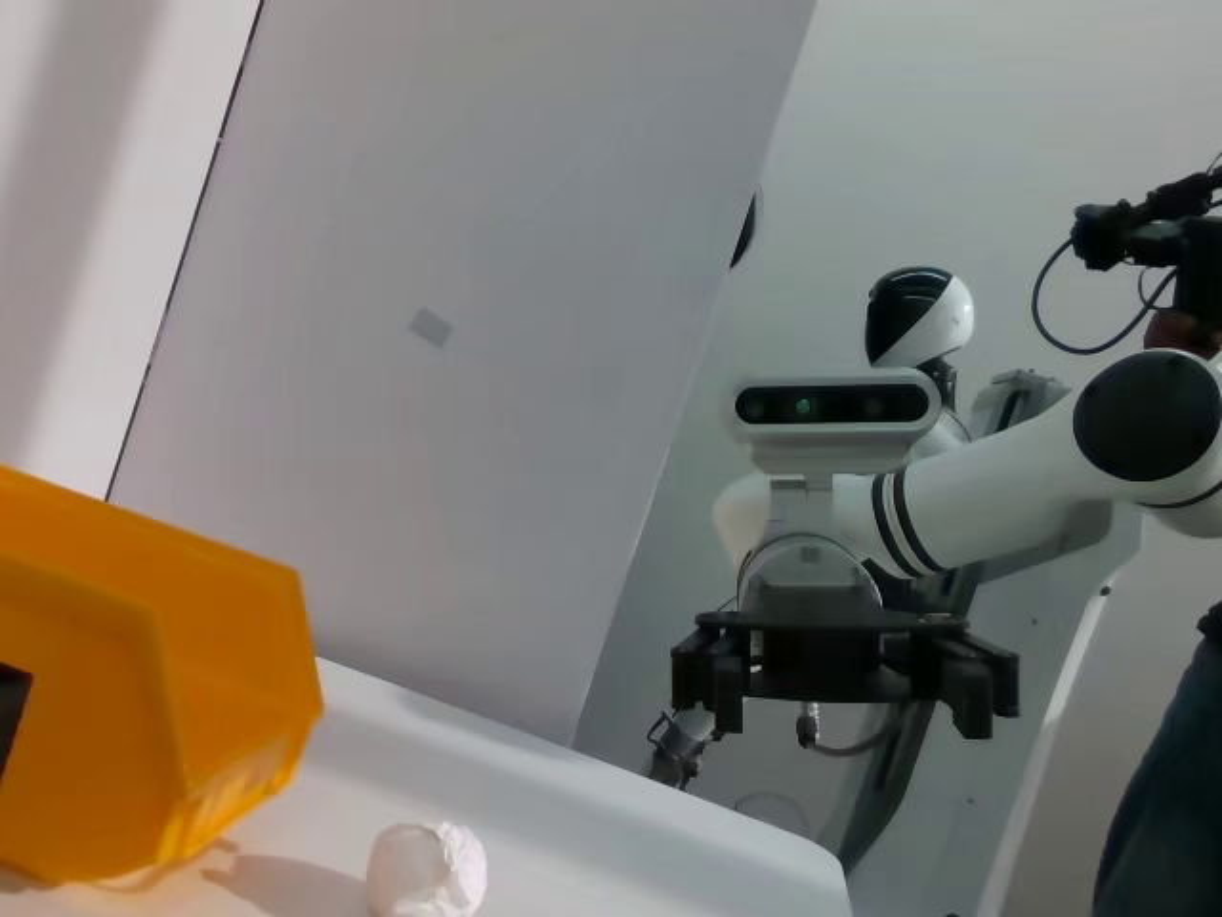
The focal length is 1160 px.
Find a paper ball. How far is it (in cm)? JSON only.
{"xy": [426, 872], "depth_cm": 49.7}
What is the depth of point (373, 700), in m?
0.801
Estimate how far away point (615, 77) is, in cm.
86.7
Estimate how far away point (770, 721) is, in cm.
229.5
